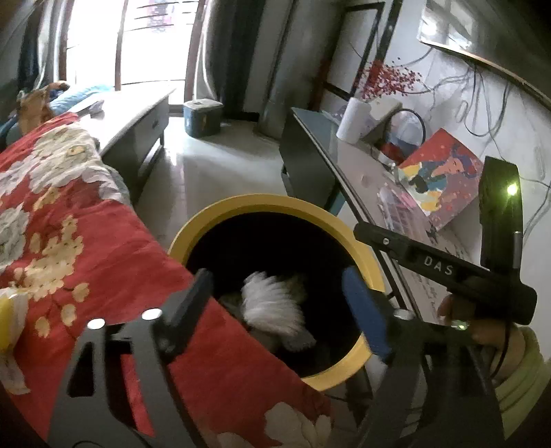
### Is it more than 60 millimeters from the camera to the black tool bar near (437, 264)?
Yep.

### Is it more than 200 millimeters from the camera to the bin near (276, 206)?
Yep.

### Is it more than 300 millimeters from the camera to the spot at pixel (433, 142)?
Yep.

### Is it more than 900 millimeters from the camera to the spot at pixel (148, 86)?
Yep.

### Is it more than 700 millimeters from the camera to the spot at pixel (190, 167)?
Yep.

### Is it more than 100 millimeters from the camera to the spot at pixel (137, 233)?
Yep.

